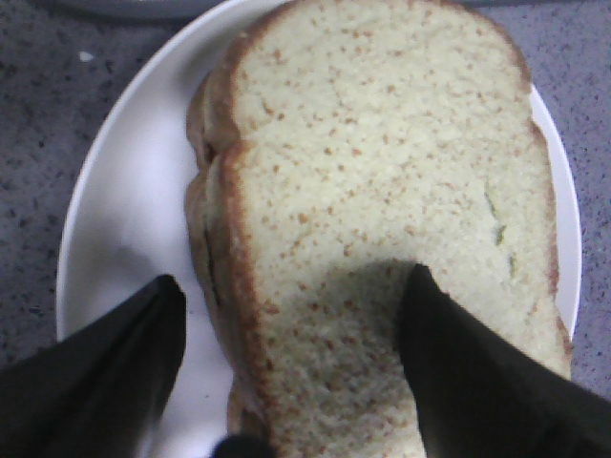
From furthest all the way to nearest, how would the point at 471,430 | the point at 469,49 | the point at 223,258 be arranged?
the point at 469,49 > the point at 223,258 > the point at 471,430

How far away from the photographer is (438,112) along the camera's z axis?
130 mm

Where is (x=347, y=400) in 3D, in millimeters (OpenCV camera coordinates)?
(10, 47, 115)

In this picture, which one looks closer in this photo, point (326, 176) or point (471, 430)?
point (471, 430)

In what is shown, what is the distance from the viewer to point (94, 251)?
0.118m

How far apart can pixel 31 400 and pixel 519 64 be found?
147mm

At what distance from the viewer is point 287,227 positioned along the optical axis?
0.362 feet

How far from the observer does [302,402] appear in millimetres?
110

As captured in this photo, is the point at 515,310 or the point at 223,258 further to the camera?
the point at 515,310

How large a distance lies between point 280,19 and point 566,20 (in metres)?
0.162

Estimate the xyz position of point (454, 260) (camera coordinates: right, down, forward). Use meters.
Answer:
(0.041, 0.014, 0.129)

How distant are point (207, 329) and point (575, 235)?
14.3 cm

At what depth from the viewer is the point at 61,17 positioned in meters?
0.125

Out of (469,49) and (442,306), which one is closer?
(442,306)

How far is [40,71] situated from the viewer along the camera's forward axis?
123mm

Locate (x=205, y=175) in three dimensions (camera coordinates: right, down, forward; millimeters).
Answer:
(-27, -9, 124)

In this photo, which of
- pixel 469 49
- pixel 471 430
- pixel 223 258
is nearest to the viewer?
pixel 471 430

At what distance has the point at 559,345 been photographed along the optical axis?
0.145 m

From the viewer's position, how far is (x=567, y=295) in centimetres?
18.4

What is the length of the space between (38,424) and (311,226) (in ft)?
0.222

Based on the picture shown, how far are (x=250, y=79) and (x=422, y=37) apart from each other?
52 millimetres

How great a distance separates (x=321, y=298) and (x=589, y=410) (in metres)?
0.059

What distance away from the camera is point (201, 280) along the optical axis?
0.132 m
